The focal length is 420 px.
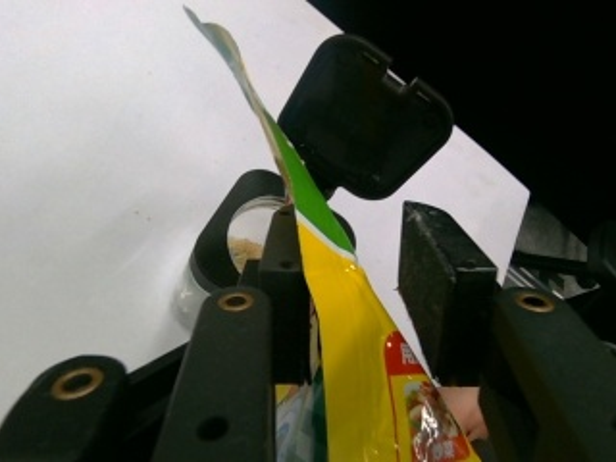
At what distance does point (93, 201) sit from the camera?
0.266 metres

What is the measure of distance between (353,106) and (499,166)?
0.329 metres

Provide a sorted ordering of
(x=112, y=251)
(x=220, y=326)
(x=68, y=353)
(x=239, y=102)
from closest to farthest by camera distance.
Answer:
(x=220, y=326) < (x=68, y=353) < (x=112, y=251) < (x=239, y=102)

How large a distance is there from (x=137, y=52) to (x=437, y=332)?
1.099ft

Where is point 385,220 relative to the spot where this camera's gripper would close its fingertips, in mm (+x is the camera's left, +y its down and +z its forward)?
(-55, -11, 249)

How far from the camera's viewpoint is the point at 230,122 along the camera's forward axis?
0.338 metres

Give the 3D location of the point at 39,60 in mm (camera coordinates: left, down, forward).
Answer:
(187, -119, 292)

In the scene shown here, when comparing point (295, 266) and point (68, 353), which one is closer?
point (295, 266)

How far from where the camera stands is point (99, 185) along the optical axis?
272 mm

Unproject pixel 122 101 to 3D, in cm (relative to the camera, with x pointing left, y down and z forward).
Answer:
(13.5, -9.5, 30.6)

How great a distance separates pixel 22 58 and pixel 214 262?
0.223 m

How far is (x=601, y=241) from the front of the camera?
14.45 inches

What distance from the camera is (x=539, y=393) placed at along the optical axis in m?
0.057

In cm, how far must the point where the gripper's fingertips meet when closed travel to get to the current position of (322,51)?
11.0

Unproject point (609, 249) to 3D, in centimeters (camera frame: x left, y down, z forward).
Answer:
(-26.7, 1.6, 36.2)

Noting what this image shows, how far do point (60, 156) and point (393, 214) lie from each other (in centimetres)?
25.5

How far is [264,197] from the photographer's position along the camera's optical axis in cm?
21.8

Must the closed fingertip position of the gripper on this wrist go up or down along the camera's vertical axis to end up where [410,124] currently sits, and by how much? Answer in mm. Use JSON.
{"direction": "up", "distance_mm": 52}

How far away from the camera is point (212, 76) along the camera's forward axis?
1.152ft

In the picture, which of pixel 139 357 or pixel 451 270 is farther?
pixel 139 357

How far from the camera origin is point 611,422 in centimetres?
5.0

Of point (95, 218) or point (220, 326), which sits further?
point (95, 218)

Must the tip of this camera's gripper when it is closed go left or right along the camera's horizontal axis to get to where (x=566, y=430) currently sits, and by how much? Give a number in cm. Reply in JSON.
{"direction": "right", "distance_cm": 2.0}

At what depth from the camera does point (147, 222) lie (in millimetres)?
274

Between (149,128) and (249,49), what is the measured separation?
136 millimetres

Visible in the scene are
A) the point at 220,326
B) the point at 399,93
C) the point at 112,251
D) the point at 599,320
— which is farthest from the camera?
the point at 599,320

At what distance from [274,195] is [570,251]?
167.0cm
